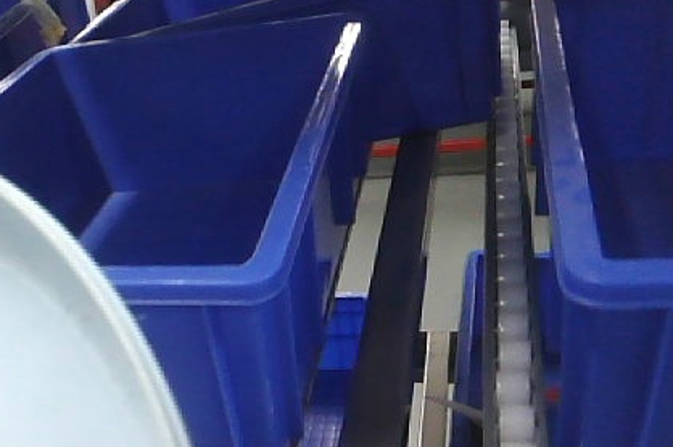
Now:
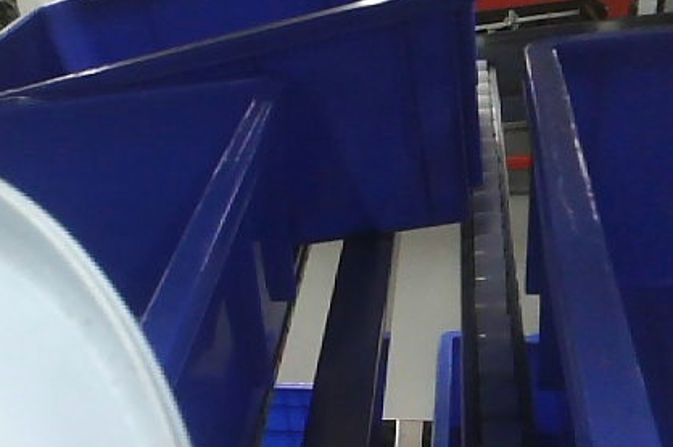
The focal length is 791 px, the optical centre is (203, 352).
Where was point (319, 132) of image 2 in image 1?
[385, 53]
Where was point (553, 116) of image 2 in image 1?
[541, 23]
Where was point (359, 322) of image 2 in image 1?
[411, 186]
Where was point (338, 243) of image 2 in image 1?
[396, 140]
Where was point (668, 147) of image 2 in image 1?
[628, 55]
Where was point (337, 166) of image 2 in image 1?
[396, 79]
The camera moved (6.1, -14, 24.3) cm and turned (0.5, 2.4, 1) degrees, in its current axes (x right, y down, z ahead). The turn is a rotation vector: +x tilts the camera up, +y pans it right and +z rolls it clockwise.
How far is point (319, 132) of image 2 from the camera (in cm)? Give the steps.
Same point in image 1: (385, 53)
Lens distortion: small
Without the rotation = (385, 53) rotated by (-0.5, -2.4, -1) degrees = (345, 61)
Parallax in y = 61 − 132 = -71 px
Pixels from centre = 61 − 352 = -291 px
Depth = (focal length × move down − pixels from centre × move ahead) ÷ parallax = (791 × (-14) − (-291) × 24.3) ÷ (-71) = (-11074 − (-7071.3)) ÷ (-71) = -4002.7 ÷ (-71) = 56.4 cm
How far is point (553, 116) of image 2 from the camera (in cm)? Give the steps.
Same point in image 1: (541, 23)
Lens distortion: small
Without the rotation = (541, 23) rotated by (-0.5, -2.4, -1) degrees = (496, 31)
Parallax in y = 31 − 116 = -85 px
Pixels from centre = 31 − 352 = -321 px
Depth = (focal length × move down − pixels from centre × move ahead) ÷ parallax = (791 × (-14) − (-321) × 24.3) ÷ (-85) = (-11074 − (-7800.3)) ÷ (-85) = -3273.7 ÷ (-85) = 38.5 cm
